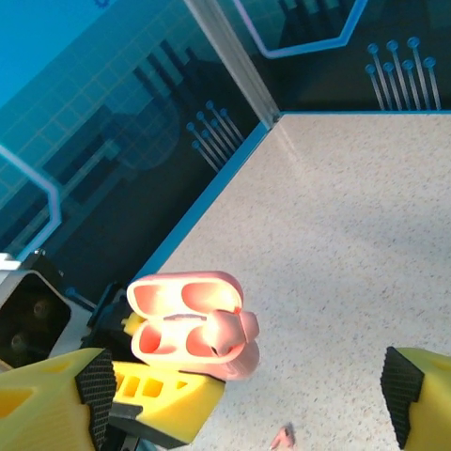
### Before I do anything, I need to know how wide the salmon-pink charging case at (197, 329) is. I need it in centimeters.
4.5

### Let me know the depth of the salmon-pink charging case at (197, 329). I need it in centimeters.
17.1

